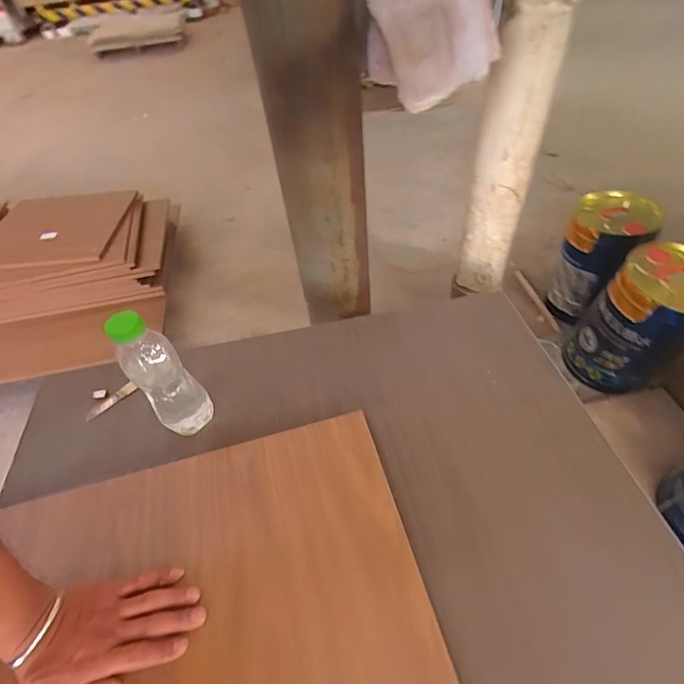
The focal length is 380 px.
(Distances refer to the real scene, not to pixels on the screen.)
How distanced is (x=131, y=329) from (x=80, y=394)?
0.278m

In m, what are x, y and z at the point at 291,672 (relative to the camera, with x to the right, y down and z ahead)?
(-0.052, 0.343, 0.396)

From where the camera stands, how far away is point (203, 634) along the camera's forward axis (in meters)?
0.416

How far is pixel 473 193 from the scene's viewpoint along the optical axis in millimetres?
769

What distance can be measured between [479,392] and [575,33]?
158.5 centimetres

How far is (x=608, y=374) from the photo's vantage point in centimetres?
120.3

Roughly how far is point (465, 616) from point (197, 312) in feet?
4.527

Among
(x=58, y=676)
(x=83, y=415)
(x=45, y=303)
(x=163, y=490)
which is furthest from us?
(x=45, y=303)

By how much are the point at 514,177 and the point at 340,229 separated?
335mm

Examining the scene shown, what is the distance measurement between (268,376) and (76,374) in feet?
1.057

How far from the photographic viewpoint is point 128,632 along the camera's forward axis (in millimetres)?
397

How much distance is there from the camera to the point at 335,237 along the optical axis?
0.753 meters

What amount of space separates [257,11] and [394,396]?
58.3cm

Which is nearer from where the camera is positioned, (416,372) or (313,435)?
(313,435)

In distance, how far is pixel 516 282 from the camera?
1727mm

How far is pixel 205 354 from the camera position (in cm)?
69.0

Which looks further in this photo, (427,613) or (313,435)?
(313,435)

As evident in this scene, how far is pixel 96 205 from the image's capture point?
5.527 feet

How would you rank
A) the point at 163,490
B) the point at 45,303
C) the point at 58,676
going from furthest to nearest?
1. the point at 45,303
2. the point at 163,490
3. the point at 58,676

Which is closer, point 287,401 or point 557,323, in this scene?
point 287,401

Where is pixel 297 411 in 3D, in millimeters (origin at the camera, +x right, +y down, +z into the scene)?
(-79, 123, 676)

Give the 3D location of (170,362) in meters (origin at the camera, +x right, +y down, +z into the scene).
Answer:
(-0.227, 0.028, 0.509)

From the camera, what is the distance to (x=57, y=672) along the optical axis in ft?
1.221
